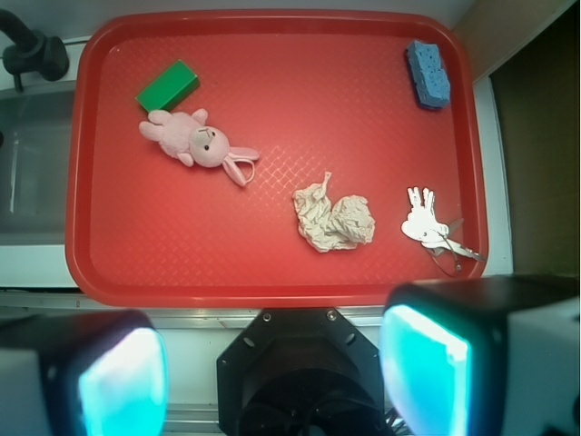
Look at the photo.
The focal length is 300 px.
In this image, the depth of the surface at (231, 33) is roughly 0.32 m.
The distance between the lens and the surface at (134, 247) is 0.30 m.
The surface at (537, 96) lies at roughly 0.27 m from the camera.
